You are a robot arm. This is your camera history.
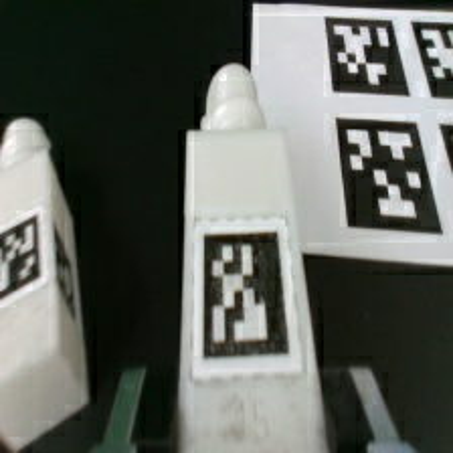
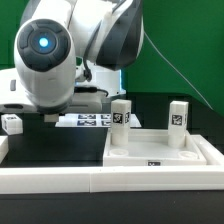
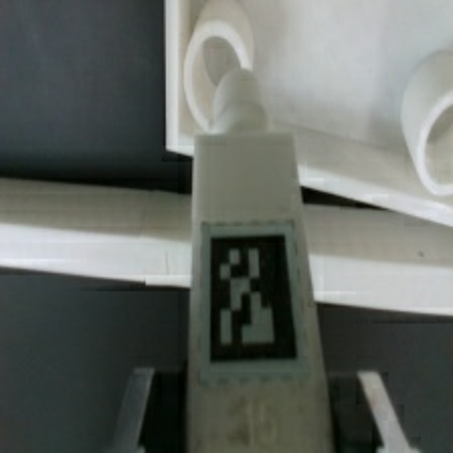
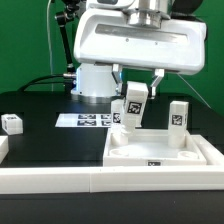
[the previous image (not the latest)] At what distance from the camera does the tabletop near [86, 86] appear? around 7.7 inches
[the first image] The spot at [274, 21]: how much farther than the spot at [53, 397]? around 4.4 inches
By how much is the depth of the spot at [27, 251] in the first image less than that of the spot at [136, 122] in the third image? 2.8 inches
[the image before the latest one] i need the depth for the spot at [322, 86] around 7.0 inches
